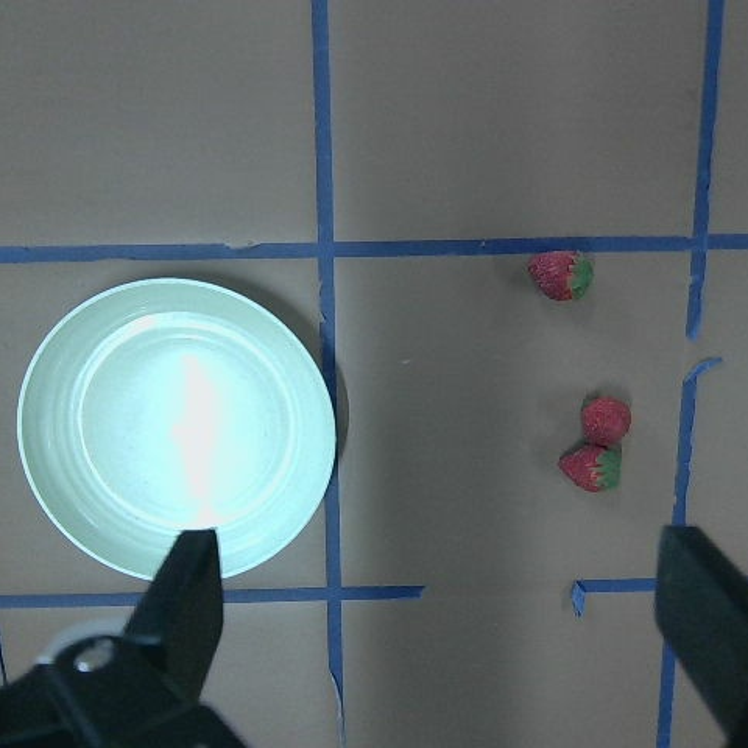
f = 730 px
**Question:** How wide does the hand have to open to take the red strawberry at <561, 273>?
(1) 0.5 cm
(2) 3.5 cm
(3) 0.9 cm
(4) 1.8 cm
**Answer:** (2)

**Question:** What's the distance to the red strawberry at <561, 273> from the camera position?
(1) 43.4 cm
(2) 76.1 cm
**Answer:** (1)

